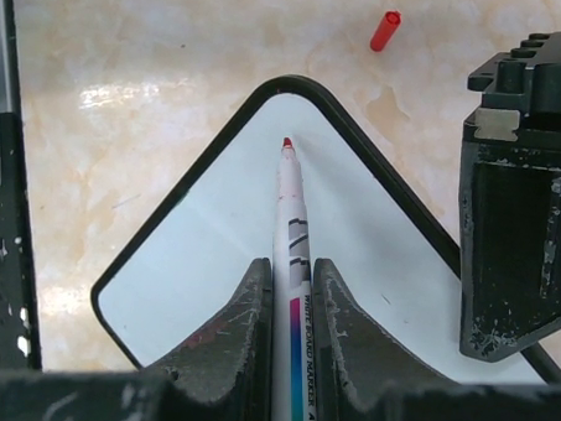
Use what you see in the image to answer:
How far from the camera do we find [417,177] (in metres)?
0.372

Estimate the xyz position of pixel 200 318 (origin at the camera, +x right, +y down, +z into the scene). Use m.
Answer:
(-0.039, 0.052, 0.264)

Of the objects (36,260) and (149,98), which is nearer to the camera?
(36,260)

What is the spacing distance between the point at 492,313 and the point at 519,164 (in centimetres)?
5.8

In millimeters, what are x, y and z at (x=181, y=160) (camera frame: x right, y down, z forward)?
(-65, -34, 360)

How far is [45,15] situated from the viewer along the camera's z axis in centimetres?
36.4

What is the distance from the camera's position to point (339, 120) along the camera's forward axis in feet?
0.596

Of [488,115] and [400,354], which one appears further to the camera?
[488,115]

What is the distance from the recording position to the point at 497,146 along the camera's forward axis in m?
0.128

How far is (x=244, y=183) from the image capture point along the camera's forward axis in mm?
216

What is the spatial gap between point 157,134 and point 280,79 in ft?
0.628

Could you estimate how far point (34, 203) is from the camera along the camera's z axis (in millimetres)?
346

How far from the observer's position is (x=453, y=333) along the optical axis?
18.9 cm

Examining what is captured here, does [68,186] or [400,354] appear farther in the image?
[68,186]

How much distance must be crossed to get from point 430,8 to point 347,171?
0.264 meters

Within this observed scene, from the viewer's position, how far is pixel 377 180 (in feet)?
0.599

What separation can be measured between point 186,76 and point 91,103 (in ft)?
0.213

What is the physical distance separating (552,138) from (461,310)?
0.239 feet

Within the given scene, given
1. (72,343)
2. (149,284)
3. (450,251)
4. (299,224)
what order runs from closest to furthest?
(299,224) → (450,251) → (149,284) → (72,343)

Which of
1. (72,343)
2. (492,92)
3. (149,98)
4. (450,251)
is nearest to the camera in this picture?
(492,92)

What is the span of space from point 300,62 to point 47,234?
203 millimetres

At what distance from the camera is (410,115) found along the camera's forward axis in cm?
37.9

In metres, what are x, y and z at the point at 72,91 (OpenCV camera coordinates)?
(-0.137, -0.079, 0.359)
